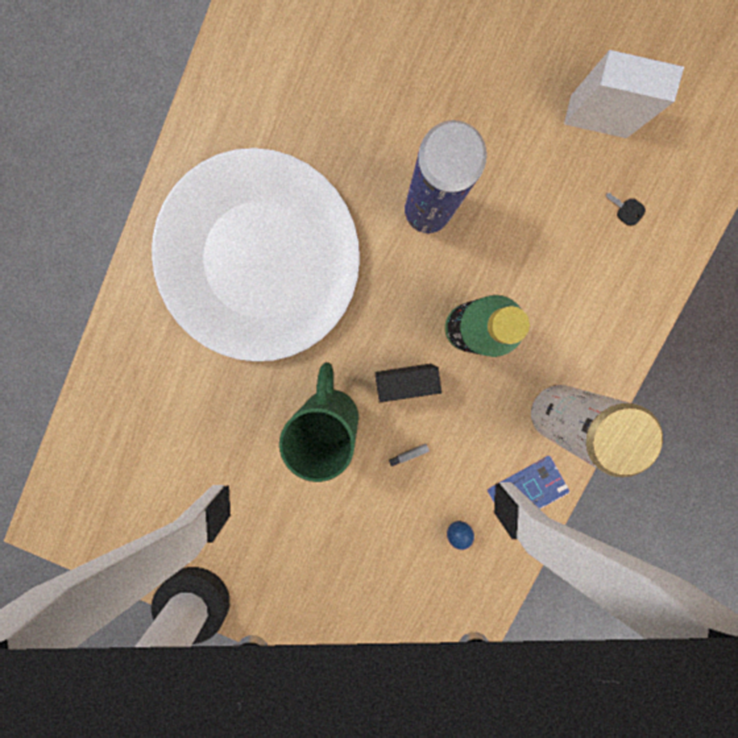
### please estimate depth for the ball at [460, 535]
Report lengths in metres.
Depth: 0.425 meters.

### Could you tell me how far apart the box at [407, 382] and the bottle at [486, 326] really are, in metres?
I get 0.106 meters.

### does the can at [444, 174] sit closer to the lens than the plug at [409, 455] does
yes

